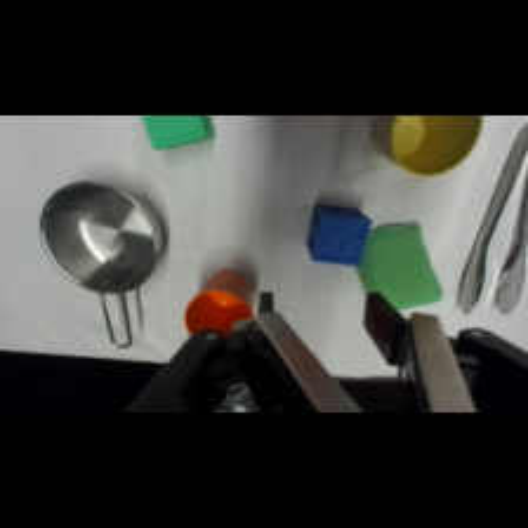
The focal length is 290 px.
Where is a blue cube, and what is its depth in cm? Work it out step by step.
Pixel: (338, 234)
Opposite edges: (312, 232), (366, 239)
Span in pixels = sqrt((366 - 312)^2 + (239 - 232)^2) = 54 px
Physical span: about 6.1 cm
Distance = focal length * physical span / span in pixels = 290 * 6.1 / 54 = 32.8 cm
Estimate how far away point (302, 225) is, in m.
0.367
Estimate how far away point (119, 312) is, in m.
0.418
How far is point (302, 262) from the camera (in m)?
0.386
